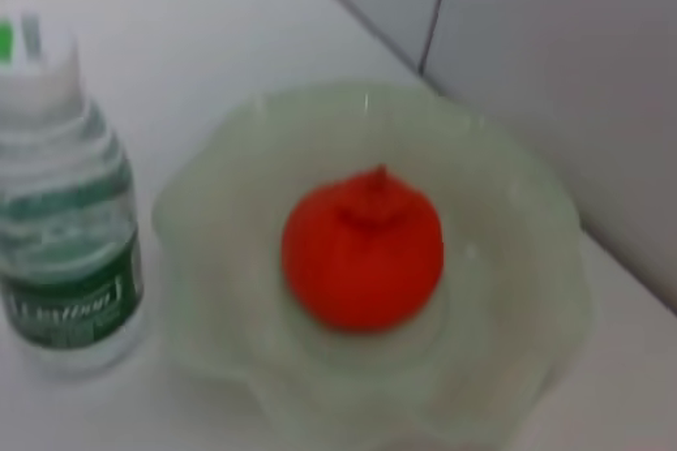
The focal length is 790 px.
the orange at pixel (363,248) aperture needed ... 8.6 cm
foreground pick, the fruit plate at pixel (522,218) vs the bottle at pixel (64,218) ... the bottle
